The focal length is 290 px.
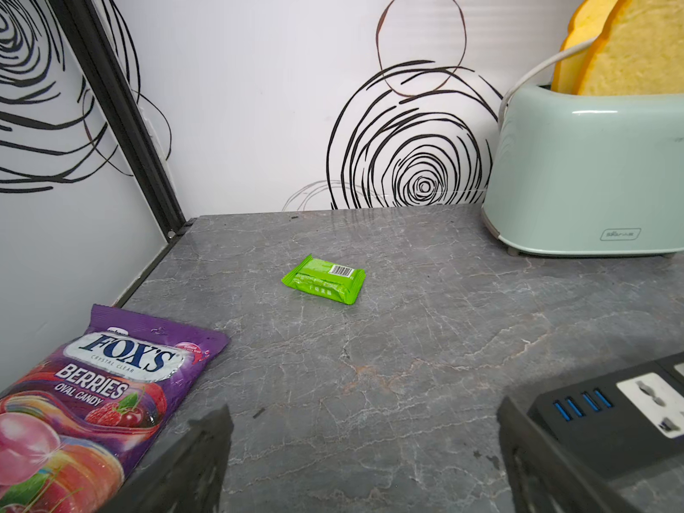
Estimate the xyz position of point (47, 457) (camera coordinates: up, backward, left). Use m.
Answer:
(-0.113, -0.184, 0.177)

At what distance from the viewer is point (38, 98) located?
336mm

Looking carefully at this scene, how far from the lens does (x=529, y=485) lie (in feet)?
0.250

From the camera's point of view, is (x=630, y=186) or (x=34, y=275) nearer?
(x=630, y=186)

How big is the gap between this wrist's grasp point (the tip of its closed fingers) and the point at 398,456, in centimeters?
12.3

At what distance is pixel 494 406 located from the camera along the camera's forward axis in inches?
8.10

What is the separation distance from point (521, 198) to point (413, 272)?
140 millimetres

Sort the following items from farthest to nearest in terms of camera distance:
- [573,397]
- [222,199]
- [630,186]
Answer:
[222,199] > [630,186] > [573,397]

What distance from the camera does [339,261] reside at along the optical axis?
0.360 m

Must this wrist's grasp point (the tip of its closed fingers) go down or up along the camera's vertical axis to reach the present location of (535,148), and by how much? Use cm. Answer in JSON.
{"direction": "up", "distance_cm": 15.2}

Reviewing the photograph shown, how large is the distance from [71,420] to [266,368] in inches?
4.92

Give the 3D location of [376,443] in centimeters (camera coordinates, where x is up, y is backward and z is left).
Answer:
(-12.1, -19.6, -2.5)

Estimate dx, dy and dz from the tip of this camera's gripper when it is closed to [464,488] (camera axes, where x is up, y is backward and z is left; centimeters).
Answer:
(-8.3, -7.7, -6.9)

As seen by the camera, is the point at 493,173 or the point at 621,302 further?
the point at 493,173

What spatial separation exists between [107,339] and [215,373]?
96 millimetres

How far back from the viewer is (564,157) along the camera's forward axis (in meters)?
0.259

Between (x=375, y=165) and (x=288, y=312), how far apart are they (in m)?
0.279

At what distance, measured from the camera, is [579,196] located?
0.275 meters

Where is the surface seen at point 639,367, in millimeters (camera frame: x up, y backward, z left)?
(-73, -187, -209)

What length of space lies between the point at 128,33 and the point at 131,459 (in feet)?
1.501

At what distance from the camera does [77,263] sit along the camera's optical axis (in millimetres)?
356

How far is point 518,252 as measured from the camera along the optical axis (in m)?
0.336

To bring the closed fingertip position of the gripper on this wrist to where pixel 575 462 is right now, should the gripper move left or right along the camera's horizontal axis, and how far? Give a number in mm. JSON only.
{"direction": "right", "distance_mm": 48}

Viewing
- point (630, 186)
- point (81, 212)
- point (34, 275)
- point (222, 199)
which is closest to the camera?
point (630, 186)

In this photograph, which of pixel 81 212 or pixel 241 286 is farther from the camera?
pixel 81 212

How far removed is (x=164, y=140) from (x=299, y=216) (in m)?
0.229

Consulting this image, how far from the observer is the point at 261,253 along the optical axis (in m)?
0.389
